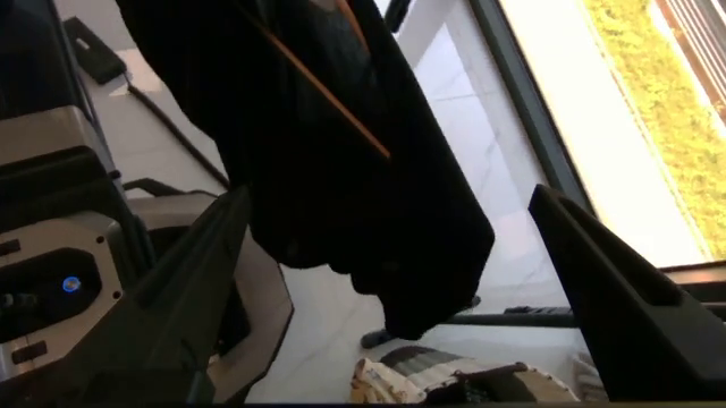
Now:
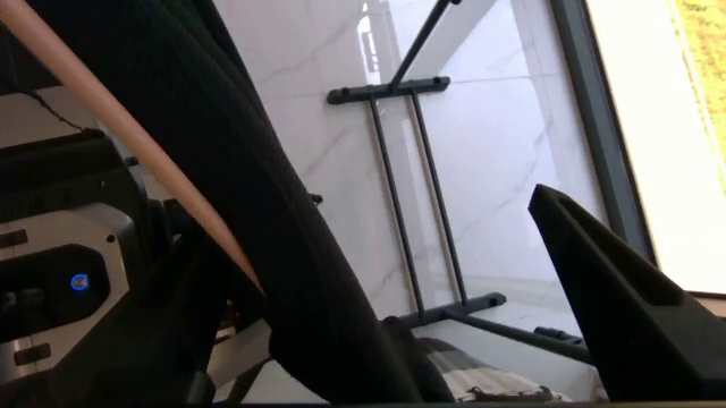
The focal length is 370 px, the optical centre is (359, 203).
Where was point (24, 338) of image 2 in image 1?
[20, 338]
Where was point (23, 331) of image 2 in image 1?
[17, 332]
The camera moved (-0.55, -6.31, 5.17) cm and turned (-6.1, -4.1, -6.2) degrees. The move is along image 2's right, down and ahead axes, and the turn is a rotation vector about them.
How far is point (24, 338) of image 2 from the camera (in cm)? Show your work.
Match in image 1: (20, 338)
Lens distortion: small
Corrected for the turn = (20, 338) rotated by (6.1, 4.1, 6.2) degrees = (64, 256)
Shift in y = 256 - 338 = -82 px
Pixels from centre = 256 - 203 = 53 px
Depth = (focal length · move down - pixels from centre · move ahead) / shift = (370 · (-6.31) - 53 · 5.17) / (-82) = (-2334.7 - 274.01) / (-82) = -2608.71 / (-82) = 31.8 cm
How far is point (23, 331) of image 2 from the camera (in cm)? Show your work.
Match in image 1: (17, 332)
Lens distortion: small
Corrected for the turn = (17, 332) rotated by (6.1, 4.1, 6.2) degrees = (62, 250)
Shift in y = 250 - 331 = -81 px
Pixels from centre = 250 - 203 = 47 px
Depth = (focal length · move down - pixels from centre · move ahead) / shift = (370 · (-6.31) - 47 · 5.17) / (-81) = (-2334.7 - 242.99) / (-81) = -2577.69 / (-81) = 31.8 cm
